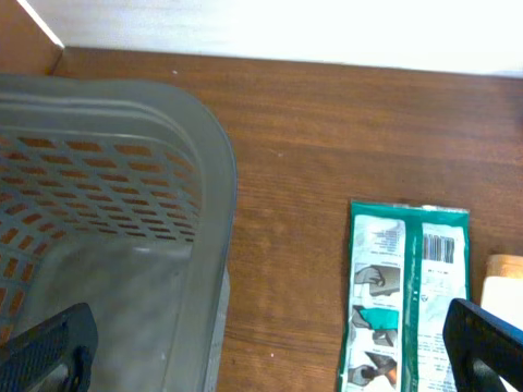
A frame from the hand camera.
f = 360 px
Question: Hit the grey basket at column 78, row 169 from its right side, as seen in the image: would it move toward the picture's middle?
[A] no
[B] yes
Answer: [A]

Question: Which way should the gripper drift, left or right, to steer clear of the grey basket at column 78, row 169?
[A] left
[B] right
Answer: [B]

